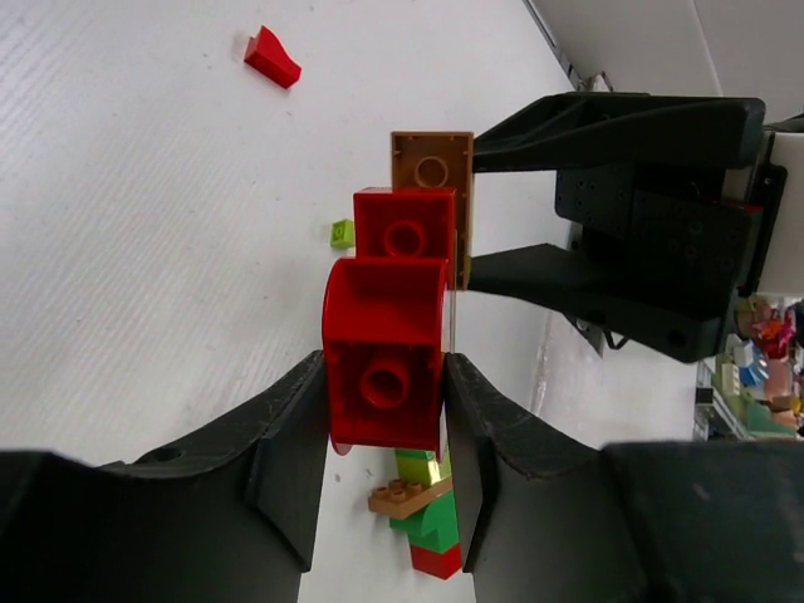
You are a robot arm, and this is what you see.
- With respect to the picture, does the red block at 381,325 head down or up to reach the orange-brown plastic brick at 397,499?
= down
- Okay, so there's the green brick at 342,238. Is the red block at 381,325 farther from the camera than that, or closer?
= closer
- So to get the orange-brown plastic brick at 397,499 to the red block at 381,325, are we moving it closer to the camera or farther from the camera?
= closer
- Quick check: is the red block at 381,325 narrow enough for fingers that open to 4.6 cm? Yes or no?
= Yes
